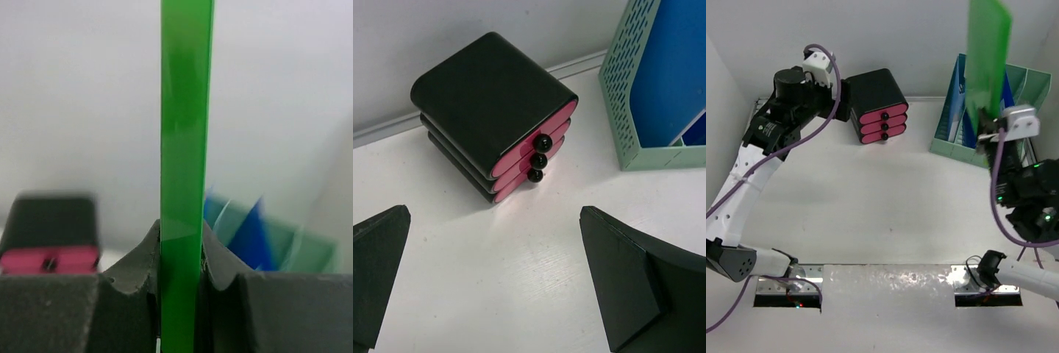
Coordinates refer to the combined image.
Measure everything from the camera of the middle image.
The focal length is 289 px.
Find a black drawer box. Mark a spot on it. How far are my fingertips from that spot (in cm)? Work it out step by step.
Where the fingertips would meet: pixel (493, 212), depth ≈ 14.9 cm
Black drawer box: pixel (488, 103), depth ≈ 41.5 cm
Forward = object depth - fingertip depth = 41.5 - 14.9 = 26.6 cm
Right of the fingertips ≈ -1.8 cm
Down from the fingertips ≈ -12.8 cm
Straight-line distance = √(forward² + right² + down²) = √(26.6² + (-1.8)² + (-12.8)²) = 29.6 cm
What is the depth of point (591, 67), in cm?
68.7
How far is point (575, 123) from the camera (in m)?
0.621
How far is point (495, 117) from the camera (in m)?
0.406
